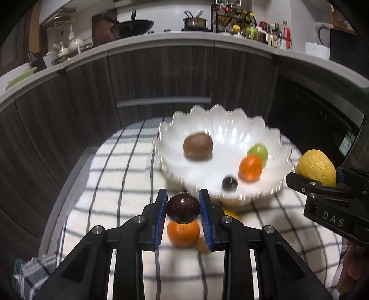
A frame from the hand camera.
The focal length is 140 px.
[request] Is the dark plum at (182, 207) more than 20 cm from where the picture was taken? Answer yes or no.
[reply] no
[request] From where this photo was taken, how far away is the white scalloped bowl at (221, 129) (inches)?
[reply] ~14.3 in
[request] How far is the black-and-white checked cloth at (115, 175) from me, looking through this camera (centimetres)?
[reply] ~27.8 cm
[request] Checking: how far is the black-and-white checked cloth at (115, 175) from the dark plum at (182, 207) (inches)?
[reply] ~8.8 in
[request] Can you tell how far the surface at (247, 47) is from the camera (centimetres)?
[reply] ~53.7 cm
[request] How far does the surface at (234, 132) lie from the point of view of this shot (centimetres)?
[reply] ~35.6 cm
